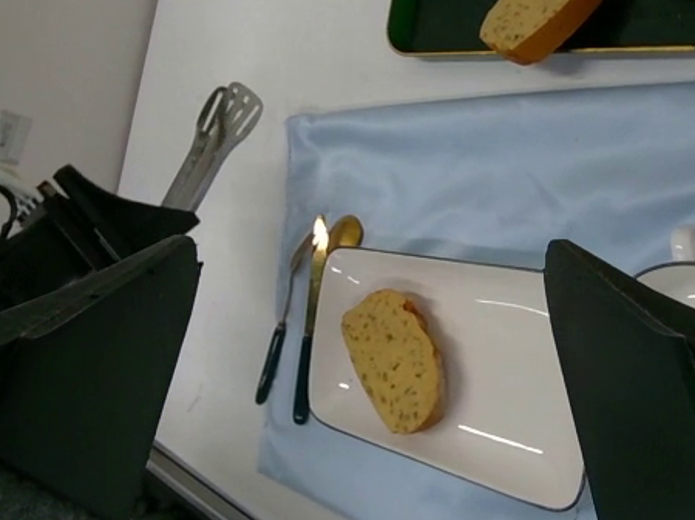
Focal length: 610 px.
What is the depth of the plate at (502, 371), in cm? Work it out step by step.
Physical size ≈ 15.3 cm
Opposite edges: (440, 468), (466, 262)
Apparent size = √((466 − 440)² + (468 − 262)²) = 208 px
Depth = focal length × physical size / apparent size = 610 × 15.3 / 208 = 44.9 cm
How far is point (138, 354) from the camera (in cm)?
11.8
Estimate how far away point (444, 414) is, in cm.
46.3
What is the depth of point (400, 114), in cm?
54.2
